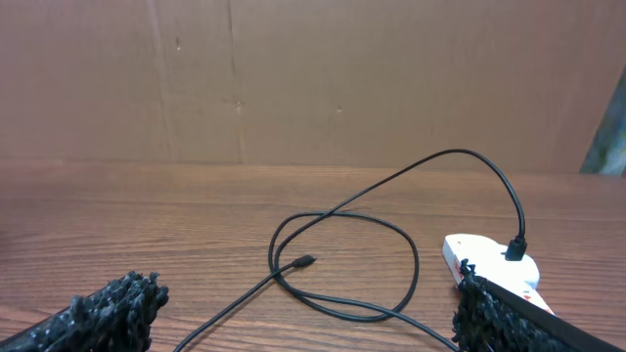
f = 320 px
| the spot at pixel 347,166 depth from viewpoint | 0.634 meters |
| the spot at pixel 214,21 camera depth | 0.548 meters |
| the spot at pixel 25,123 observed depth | 0.649 meters |
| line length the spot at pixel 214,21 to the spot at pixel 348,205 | 0.392 meters |
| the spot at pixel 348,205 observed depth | 0.500 meters |
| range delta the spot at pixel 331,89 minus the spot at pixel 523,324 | 0.513 meters |
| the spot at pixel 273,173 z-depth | 0.606 meters |
